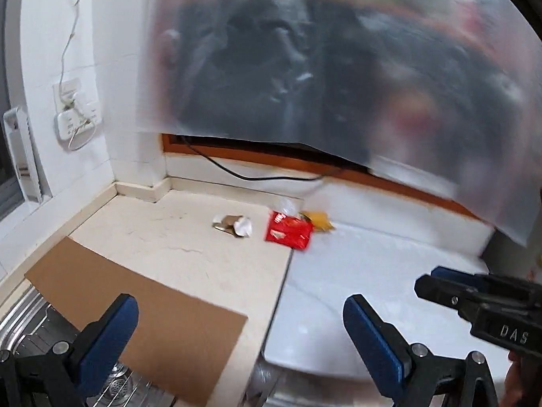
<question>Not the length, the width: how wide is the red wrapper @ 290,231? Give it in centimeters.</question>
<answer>Approximately 9.6 centimeters.</answer>
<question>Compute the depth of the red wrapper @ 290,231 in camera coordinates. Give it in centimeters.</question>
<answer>Roughly 52.5 centimeters from the viewpoint.</answer>
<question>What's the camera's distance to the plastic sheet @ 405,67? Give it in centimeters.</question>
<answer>Its depth is about 28.7 centimeters.</answer>
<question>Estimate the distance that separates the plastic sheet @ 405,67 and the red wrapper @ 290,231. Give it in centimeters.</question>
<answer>I'd say 42.0 centimeters.</answer>
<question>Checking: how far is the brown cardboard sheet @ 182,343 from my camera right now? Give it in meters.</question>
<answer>The depth is 0.331 meters.</answer>
